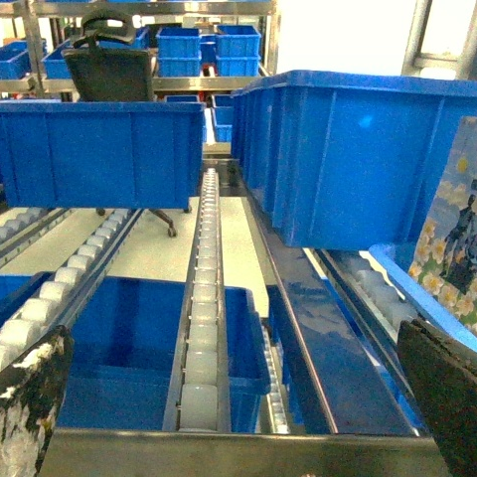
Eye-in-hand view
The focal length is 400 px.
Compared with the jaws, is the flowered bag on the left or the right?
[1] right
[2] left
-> [1] right
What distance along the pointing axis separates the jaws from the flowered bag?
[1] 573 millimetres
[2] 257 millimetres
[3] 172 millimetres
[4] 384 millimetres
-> [3] 172 millimetres
